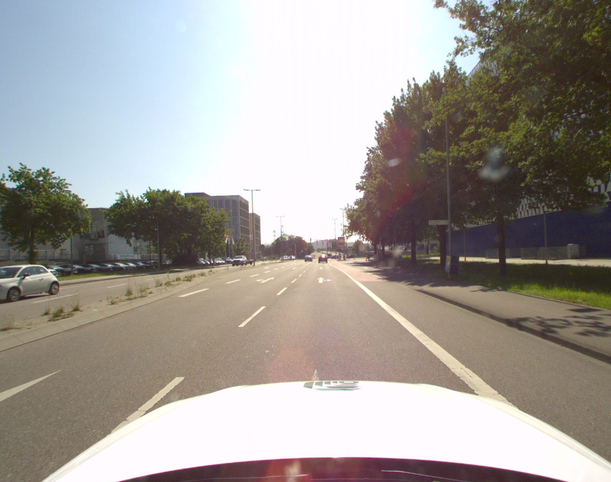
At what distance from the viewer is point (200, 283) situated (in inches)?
755

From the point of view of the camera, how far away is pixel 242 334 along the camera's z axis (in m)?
6.70

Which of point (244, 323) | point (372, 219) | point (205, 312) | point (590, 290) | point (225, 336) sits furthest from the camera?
point (372, 219)

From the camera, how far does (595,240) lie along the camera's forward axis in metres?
28.6

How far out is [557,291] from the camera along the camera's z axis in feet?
30.1

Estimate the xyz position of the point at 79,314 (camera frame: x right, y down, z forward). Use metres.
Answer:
(-5.31, 1.73, 8.30)

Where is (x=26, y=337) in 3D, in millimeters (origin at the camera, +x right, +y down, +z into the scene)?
(-5041, 1741, 6426)

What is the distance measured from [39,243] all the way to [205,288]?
21.8 metres

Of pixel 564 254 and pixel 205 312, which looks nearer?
pixel 205 312

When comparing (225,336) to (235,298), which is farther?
(235,298)

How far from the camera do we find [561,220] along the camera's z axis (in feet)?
108

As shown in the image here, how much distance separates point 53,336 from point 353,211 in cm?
6450

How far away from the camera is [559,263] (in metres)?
24.8

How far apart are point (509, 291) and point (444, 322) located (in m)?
5.60

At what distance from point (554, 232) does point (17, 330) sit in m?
41.9

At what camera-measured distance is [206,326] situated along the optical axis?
7437 mm

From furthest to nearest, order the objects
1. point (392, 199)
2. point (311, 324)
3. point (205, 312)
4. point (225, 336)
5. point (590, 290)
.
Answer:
point (392, 199) > point (590, 290) > point (205, 312) > point (311, 324) > point (225, 336)

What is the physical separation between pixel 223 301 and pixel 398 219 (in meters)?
30.0

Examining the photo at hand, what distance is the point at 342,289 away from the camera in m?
14.9

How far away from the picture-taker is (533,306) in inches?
310

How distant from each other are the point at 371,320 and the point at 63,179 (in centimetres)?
3116

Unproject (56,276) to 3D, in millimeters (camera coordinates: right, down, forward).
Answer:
(-11893, 1737, 17030)

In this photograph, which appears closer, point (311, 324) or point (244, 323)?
point (311, 324)
